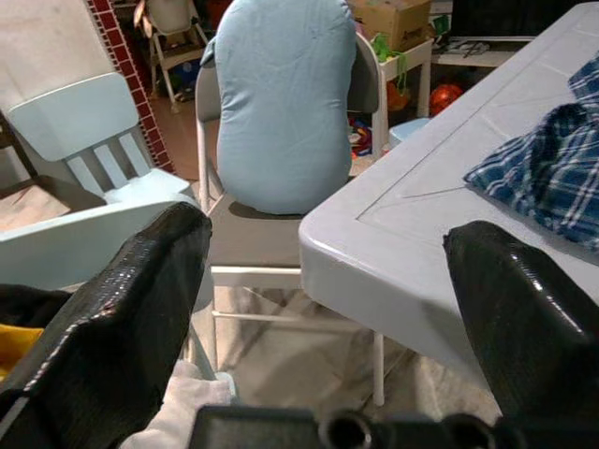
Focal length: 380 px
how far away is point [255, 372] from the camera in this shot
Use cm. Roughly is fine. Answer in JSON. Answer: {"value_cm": 99}
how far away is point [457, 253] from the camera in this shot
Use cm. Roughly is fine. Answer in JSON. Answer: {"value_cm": 10}
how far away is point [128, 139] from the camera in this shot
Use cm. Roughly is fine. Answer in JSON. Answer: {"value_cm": 130}
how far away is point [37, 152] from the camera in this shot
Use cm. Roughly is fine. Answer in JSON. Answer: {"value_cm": 113}
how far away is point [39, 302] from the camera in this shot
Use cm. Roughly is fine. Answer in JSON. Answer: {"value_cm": 41}
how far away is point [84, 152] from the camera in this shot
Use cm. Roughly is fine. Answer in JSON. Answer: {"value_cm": 123}
